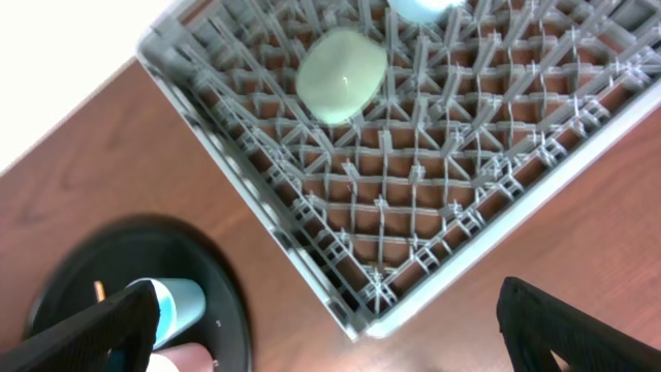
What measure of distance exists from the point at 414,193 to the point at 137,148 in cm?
43.5

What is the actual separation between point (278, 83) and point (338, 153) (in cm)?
14.2

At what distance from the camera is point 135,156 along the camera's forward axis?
0.533 m

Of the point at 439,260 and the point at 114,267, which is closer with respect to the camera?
the point at 439,260

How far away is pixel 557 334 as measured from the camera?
72 millimetres

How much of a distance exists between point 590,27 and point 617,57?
47 mm

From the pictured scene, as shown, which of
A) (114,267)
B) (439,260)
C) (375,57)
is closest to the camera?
(375,57)

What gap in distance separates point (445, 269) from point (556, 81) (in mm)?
268

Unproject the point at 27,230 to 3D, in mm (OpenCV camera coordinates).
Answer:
(-496, 77, 548)

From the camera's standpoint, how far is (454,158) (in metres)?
0.421

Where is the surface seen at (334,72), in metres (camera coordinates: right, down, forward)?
(0.007, -0.120, 0.362)

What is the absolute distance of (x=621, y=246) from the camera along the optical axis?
385 millimetres

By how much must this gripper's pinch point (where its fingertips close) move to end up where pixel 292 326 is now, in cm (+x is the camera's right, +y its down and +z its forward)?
(-4.5, 15.2, 34.6)

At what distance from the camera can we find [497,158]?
40.8cm

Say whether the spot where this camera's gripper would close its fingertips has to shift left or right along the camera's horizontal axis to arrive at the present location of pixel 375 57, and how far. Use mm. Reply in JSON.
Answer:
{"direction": "right", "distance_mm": 54}

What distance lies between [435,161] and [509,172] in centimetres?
8.8

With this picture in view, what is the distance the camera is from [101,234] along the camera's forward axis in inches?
19.71

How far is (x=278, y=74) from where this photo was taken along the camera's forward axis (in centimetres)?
48.7

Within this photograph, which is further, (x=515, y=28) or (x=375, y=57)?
(x=515, y=28)

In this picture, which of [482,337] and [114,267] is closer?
[482,337]

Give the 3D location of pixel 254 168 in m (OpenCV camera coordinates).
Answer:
(-0.101, -0.022, 0.467)

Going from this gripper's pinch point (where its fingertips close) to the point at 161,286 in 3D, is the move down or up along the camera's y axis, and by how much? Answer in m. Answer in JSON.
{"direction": "down", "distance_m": 0.084}

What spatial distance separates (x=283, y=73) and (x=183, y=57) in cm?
15.6

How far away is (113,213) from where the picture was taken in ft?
1.717

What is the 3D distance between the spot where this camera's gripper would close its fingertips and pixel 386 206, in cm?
33.8

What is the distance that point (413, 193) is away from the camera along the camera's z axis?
42.2 cm

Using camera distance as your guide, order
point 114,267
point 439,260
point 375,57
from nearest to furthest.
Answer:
point 375,57
point 439,260
point 114,267
